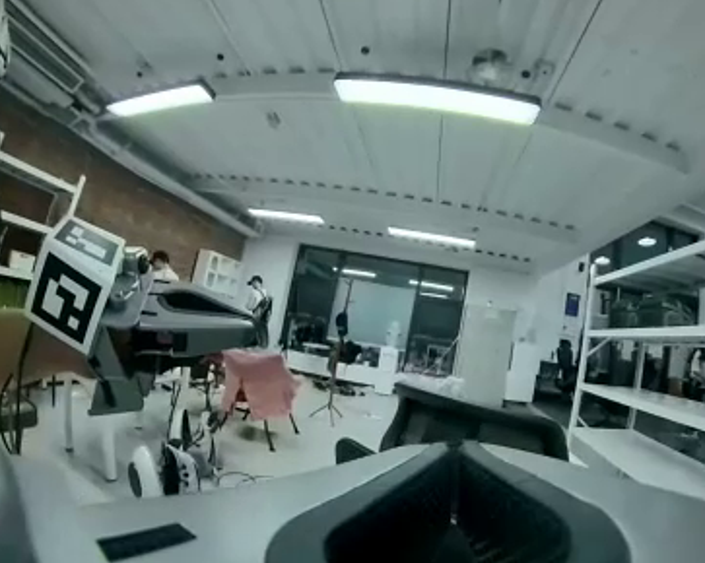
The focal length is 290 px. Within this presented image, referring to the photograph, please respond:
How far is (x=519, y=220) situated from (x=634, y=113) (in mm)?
2167

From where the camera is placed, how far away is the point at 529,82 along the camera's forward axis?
145.9 cm

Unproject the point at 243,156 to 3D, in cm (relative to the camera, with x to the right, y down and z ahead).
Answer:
(-142.2, -155.1, 373.0)

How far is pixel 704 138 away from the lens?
99.4 centimetres

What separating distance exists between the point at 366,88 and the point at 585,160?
188.9cm

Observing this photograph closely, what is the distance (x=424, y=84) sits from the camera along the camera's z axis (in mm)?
1430

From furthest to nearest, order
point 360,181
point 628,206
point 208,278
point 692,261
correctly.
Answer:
point 208,278, point 360,181, point 628,206, point 692,261

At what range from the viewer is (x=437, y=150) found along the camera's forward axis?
258.0 cm

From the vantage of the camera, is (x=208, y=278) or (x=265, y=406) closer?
(x=265, y=406)

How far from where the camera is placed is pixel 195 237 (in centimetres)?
512.3

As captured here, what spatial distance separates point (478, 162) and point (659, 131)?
1.595 meters

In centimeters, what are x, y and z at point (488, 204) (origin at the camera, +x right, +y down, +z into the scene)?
(161.1, -97.8, 328.6)

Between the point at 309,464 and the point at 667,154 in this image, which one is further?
the point at 309,464

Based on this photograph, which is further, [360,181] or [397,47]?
[360,181]

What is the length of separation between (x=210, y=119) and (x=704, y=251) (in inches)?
164.07

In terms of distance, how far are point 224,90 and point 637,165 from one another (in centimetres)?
347.0

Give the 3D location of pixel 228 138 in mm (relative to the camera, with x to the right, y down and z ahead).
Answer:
(-1490, -1606, 3342)

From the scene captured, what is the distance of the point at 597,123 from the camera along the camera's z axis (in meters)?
1.439

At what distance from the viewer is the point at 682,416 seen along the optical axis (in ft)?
2.330

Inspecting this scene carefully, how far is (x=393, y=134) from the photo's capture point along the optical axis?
2.561 m

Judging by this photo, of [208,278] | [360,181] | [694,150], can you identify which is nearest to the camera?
[694,150]

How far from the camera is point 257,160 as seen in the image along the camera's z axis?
12.352 ft

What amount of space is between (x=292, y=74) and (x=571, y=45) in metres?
1.914
